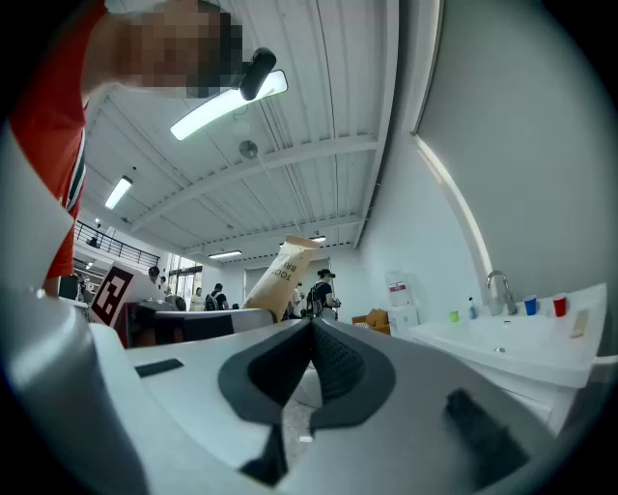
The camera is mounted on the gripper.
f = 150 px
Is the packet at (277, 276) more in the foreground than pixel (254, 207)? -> Yes.
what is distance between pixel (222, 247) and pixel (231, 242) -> 0.33 m.
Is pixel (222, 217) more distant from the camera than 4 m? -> No.
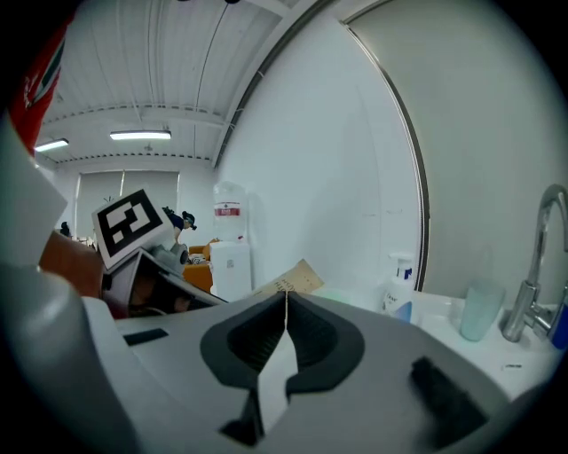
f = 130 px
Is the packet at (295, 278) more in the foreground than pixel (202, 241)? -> Yes.
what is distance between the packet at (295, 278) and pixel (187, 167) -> 4.46 m.
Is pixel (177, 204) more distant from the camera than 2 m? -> Yes.
